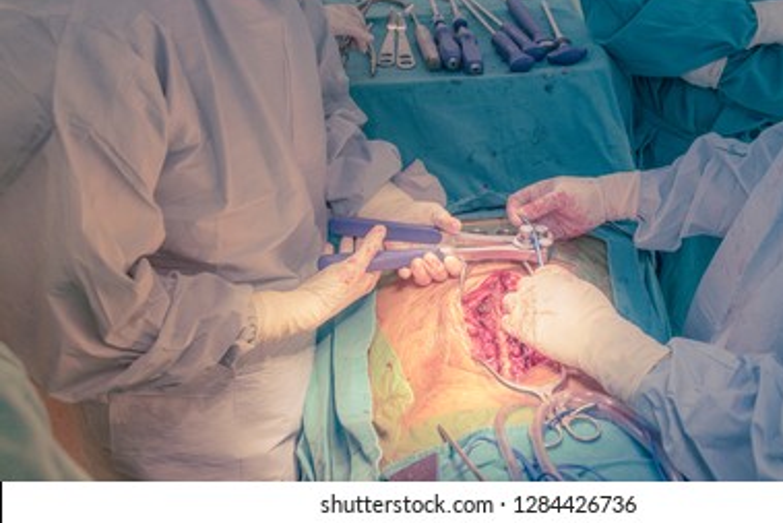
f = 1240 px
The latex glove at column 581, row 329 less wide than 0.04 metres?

Nope.

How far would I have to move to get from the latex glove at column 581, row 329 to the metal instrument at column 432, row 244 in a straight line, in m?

Close to 0.288 metres.

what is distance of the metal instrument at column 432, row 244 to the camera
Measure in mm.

The metal instrument at column 432, row 244 sits about 1838 millimetres away.

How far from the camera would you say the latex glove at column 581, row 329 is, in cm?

The latex glove at column 581, row 329 sits about 167.1 centimetres away.

